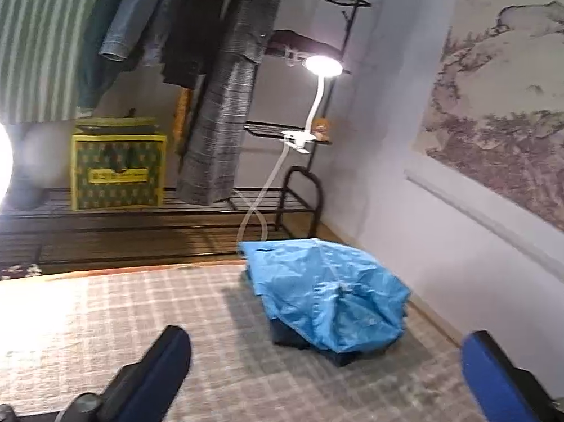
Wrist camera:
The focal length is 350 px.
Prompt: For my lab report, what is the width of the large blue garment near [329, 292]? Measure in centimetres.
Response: 33.2 centimetres

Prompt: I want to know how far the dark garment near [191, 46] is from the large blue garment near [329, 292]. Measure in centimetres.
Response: 73.2 centimetres

